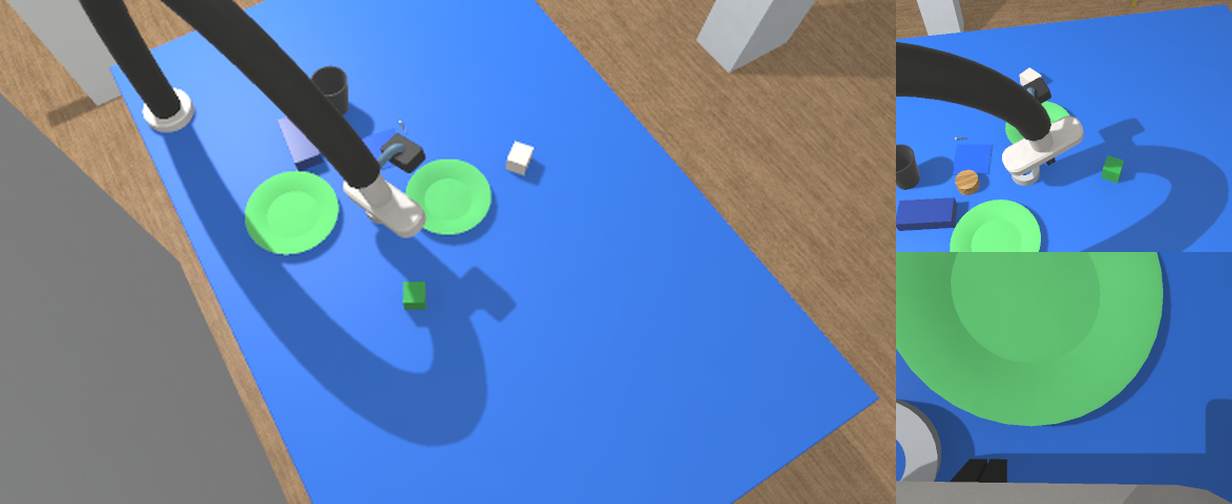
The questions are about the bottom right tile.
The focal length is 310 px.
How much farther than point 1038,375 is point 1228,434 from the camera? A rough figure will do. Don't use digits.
Forty-three millimetres
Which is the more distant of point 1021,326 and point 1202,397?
Point 1202,397
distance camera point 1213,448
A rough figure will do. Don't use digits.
Two hundred nine millimetres
